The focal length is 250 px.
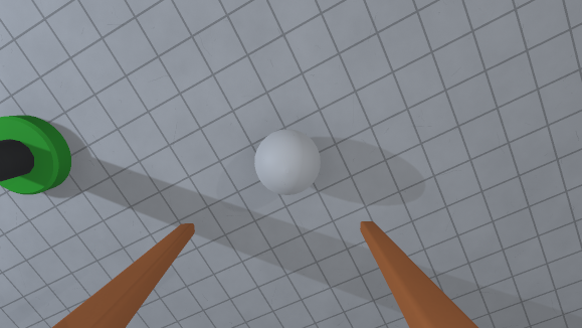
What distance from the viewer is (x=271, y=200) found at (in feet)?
1.002

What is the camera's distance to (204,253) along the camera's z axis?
0.325 meters

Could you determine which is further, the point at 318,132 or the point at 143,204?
the point at 143,204

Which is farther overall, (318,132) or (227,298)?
(227,298)

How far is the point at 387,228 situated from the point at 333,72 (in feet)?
0.643

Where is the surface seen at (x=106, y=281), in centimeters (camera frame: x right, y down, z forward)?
(-24.7, 15.7, 33.7)

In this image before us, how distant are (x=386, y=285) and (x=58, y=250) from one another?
429mm

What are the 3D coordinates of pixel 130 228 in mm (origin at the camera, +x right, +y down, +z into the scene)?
(-203, 82, 317)

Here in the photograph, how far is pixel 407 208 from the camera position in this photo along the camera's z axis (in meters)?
0.306

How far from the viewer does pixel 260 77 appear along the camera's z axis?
27.0 cm

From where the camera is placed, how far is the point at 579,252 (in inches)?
12.55

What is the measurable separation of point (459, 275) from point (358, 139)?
224 mm

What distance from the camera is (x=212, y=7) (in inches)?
9.95

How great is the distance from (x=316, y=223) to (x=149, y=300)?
0.252 metres

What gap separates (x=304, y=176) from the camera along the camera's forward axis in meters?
0.232

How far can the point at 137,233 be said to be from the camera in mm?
319
